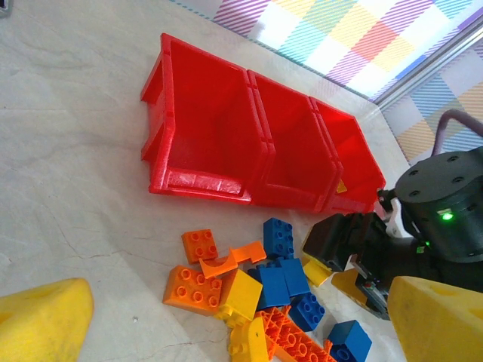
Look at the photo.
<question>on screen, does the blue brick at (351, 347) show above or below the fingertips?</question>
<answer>below</answer>
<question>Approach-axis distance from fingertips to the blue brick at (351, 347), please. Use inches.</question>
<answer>6in</answer>
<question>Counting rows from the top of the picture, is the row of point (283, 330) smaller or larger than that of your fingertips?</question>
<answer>larger</answer>
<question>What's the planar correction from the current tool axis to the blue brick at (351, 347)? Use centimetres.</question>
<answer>12cm right and 23cm down</answer>
